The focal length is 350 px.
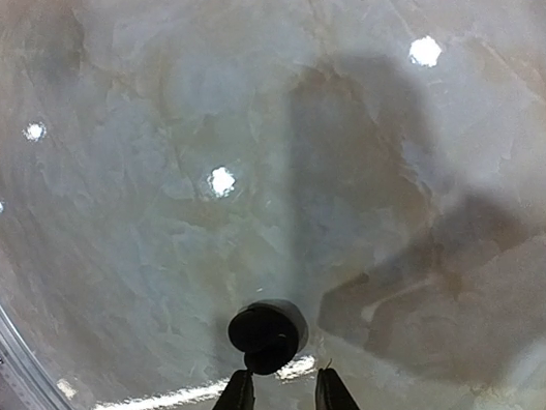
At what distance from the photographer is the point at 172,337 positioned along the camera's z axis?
0.143 metres

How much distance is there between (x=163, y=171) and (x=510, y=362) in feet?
0.462

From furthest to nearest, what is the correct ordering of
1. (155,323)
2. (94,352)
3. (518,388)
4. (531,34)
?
1. (94,352)
2. (155,323)
3. (518,388)
4. (531,34)

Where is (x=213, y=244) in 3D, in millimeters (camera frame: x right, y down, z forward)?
(-20, 14, 120)

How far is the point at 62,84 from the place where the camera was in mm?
122

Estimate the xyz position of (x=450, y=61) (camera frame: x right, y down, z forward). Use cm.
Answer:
(4.6, -3.8, 7.9)

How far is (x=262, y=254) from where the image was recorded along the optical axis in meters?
0.115

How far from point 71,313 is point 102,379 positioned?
4.9cm

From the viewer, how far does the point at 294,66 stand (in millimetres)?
93

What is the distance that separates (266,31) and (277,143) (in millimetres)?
33

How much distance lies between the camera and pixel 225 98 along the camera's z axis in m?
0.102

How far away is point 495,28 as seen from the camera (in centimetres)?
7.2

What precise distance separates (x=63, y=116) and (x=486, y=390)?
7.88 inches

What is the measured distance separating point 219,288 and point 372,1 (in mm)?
105

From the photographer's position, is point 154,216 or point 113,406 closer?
point 154,216

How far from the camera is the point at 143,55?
0.350ft

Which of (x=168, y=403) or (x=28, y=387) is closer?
(x=168, y=403)

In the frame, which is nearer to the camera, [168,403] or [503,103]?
[503,103]

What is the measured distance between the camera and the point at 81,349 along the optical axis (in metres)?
0.176

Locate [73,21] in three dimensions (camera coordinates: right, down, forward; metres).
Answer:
(-0.079, -0.073, 0.112)

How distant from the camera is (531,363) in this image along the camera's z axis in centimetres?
9.5

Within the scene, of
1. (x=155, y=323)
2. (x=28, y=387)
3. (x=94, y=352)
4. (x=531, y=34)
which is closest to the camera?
(x=531, y=34)

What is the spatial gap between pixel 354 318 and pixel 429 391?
0.045m
